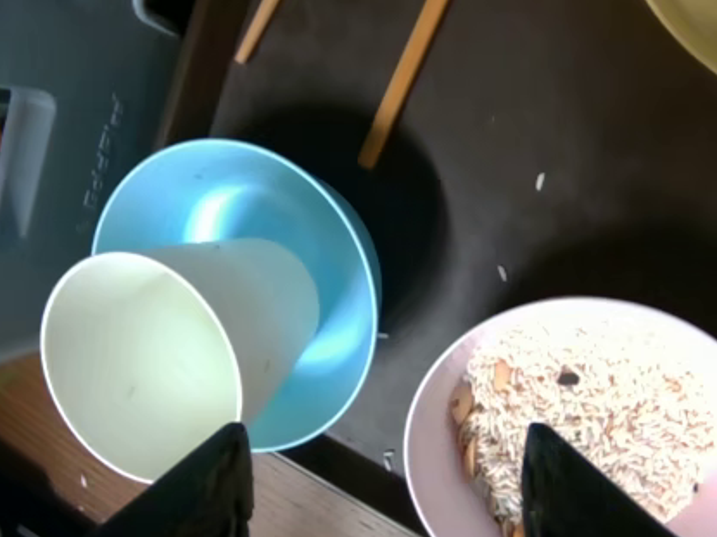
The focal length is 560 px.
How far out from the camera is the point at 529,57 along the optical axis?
201 mm

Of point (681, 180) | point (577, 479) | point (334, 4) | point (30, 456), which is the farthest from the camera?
point (30, 456)

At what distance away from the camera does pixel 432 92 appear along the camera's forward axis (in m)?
0.214

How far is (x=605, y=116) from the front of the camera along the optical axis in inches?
7.76

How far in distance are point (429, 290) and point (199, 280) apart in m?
0.100

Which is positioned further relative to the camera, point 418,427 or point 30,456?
point 30,456

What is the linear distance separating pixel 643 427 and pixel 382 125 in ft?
0.498

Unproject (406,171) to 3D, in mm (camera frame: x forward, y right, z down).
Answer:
(224, 20, -39)

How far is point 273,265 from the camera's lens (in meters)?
0.217

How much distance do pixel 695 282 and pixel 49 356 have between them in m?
0.225

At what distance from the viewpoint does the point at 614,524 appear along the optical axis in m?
0.066

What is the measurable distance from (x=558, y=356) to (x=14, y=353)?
9.06 inches

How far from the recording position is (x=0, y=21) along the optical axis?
175 millimetres

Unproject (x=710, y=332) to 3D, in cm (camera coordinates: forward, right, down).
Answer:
(20.0, 13.0, 2.4)

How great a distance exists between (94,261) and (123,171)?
0.094 meters

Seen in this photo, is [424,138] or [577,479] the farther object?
[424,138]

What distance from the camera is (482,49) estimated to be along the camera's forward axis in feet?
0.674

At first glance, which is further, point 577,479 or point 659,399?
point 659,399

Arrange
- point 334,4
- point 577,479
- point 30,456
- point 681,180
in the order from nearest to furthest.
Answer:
1. point 577,479
2. point 681,180
3. point 334,4
4. point 30,456

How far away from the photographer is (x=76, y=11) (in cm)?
19.5

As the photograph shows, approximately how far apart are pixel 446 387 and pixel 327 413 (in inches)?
1.81

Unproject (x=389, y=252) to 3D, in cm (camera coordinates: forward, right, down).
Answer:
(23.3, 1.3, -0.6)

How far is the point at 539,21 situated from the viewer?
0.648ft
